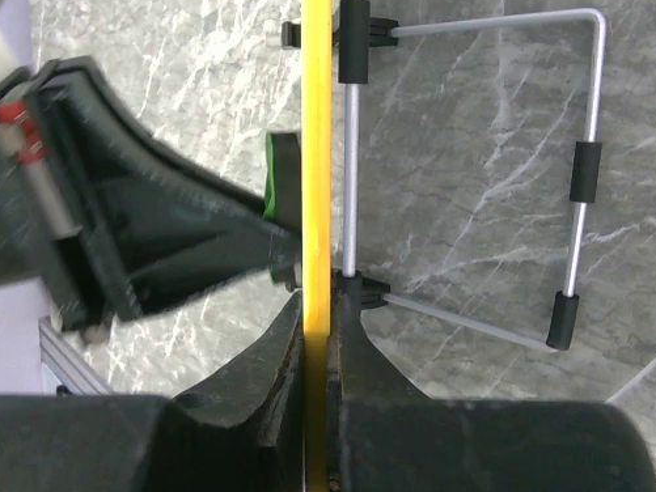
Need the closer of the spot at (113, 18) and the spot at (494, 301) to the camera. Going with the spot at (494, 301).
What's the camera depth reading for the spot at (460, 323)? It's roughly 0.284 metres from the lens.
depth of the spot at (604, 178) Approximately 0.221 metres.
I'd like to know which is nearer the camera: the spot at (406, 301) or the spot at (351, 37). The spot at (351, 37).
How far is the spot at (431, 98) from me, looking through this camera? It's roughly 0.271 metres from the lens.
